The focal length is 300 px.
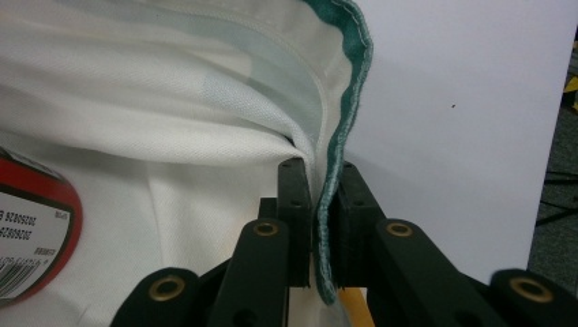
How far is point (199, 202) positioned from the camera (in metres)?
0.125

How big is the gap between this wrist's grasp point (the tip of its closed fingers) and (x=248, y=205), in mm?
32

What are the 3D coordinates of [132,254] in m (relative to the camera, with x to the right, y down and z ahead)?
(-0.070, 0.041, 0.133)

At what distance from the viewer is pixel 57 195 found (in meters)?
0.125

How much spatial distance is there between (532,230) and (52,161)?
240mm

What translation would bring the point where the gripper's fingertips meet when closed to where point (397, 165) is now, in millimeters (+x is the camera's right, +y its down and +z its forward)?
(48, -5, 42)

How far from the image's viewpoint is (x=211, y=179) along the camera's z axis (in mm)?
132

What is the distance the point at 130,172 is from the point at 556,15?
0.276m

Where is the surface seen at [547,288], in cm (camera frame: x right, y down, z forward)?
(4.6, 2.2, 5.2)

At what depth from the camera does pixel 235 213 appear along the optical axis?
0.411ft

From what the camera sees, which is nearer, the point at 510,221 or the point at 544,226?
the point at 510,221

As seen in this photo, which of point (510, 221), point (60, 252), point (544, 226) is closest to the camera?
point (60, 252)

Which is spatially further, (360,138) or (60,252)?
(360,138)

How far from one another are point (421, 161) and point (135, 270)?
0.486ft

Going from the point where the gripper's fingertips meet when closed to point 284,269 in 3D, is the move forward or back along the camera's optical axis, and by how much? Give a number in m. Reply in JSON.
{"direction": "back", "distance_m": 0.055}

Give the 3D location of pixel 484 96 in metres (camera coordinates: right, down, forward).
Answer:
(0.113, -0.039, 0.170)

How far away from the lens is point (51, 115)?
0.101 m

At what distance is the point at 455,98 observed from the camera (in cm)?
16.8

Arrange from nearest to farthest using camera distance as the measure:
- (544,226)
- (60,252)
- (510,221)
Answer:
(60,252), (510,221), (544,226)

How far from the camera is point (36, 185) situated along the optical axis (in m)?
0.115

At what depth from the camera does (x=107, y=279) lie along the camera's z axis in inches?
5.09

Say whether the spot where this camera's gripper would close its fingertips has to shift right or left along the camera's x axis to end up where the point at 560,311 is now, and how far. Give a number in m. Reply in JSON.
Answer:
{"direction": "right", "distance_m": 0.035}

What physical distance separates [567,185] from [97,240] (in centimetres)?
109.5

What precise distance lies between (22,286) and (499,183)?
22.0cm

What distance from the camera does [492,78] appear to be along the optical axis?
0.174 meters

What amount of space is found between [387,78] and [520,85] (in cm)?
7.9
